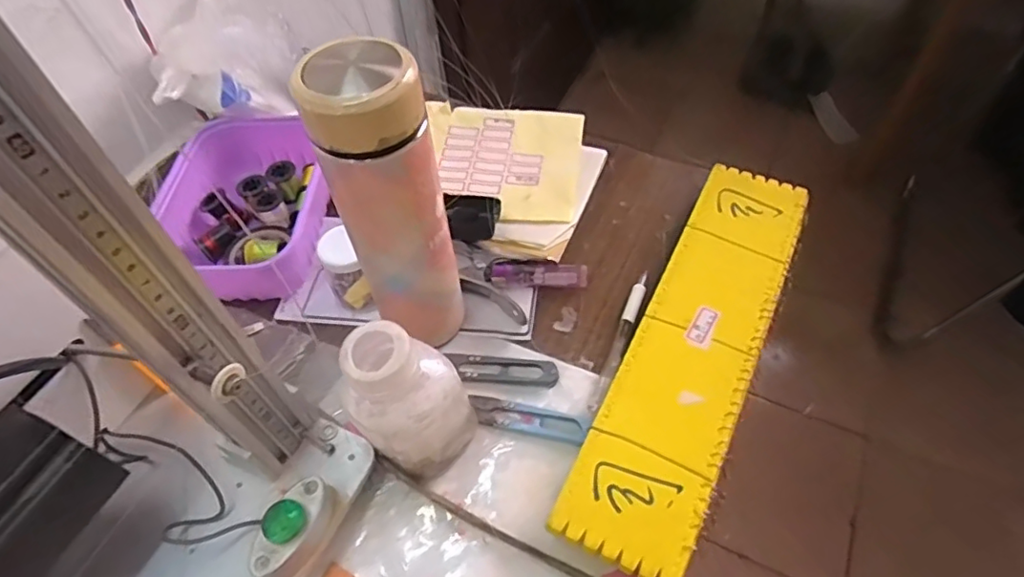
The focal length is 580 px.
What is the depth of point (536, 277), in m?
0.47
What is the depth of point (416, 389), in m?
0.32
